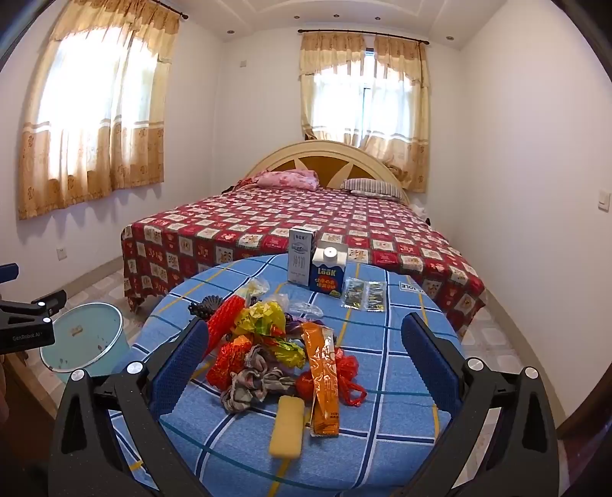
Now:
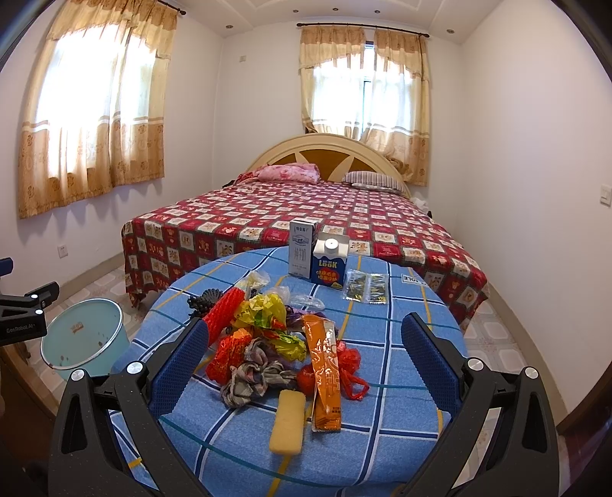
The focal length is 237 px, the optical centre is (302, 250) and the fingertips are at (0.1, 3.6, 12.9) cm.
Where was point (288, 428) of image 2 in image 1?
[287, 433]
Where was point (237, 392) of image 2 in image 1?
[237, 398]
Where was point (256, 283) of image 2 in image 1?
[256, 290]
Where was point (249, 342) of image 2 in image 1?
[249, 349]
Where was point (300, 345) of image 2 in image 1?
[299, 352]
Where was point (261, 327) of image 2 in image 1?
[260, 334]
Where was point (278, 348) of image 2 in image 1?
[278, 354]
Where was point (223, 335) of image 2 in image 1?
[223, 341]
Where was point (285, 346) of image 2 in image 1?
[285, 353]
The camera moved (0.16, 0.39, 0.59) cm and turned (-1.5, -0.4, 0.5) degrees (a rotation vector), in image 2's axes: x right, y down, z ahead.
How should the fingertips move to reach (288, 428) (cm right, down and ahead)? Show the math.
Same point in image 1: (287, 433)
Lens distortion: too large to triangulate
Estimated depth ≈ 17.5 cm
Right of the camera ≈ -1.3 cm
Down from the camera ≈ 16.7 cm
Offset = (right, down, depth) − fingertips = (-1.3, 16.7, 17.5) − (0.1, 3.6, 12.9) = (-1.4, 13.1, 4.6) cm
Between the fingers? no
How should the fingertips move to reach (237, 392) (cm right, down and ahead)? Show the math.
Same point in image 1: (237, 398)
Lens distortion: too large to triangulate
Estimated depth ≈ 22.5 cm
Right of the camera ≈ -7.4 cm
Down from the camera ≈ 16.1 cm
Offset = (right, down, depth) − fingertips = (-7.4, 16.1, 22.5) − (0.1, 3.6, 12.9) = (-7.5, 12.5, 9.6) cm
Between the fingers? no
